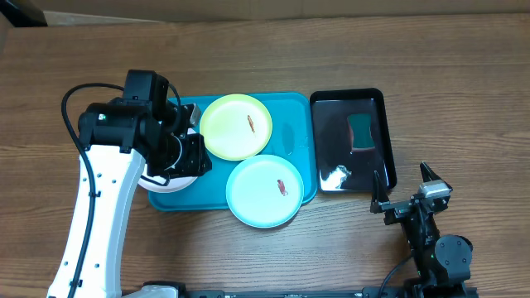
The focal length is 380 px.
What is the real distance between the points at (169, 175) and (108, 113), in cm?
19.1
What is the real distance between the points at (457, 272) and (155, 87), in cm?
53.1
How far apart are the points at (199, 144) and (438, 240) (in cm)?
40.7
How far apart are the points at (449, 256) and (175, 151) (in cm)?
45.3
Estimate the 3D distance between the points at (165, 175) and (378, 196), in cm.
38.4
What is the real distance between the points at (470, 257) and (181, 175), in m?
0.472
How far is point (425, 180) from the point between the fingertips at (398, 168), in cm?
5.8
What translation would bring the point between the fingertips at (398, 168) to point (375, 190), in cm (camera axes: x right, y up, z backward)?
-4.8, -4.3, 0.6
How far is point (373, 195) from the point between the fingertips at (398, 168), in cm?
7.4
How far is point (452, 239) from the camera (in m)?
0.592
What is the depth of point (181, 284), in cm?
70.1
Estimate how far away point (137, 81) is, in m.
0.533
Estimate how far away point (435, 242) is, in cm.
59.5
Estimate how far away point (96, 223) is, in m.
0.414
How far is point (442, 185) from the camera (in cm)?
69.9
